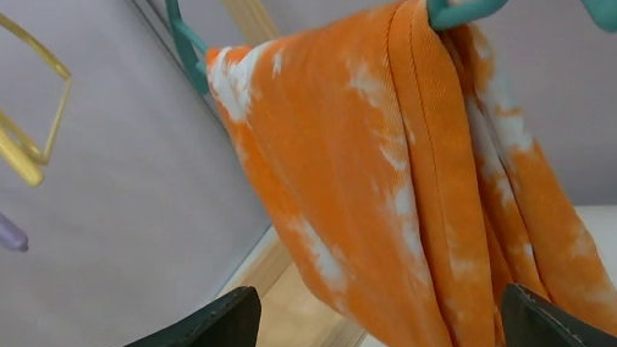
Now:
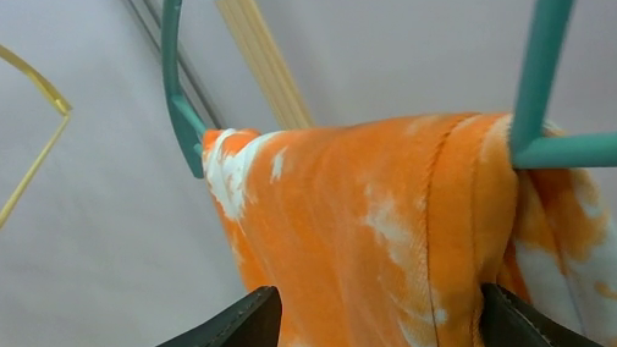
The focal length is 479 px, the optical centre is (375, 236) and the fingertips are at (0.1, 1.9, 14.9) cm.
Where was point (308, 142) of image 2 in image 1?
[301, 40]
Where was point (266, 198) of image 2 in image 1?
[270, 91]
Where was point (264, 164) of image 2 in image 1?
[266, 64]
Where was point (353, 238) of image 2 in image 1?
[342, 101]
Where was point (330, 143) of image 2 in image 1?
[318, 37]
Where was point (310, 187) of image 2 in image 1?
[305, 73]
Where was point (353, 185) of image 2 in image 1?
[337, 62]
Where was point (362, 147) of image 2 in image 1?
[341, 33]
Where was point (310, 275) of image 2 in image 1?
[308, 148]
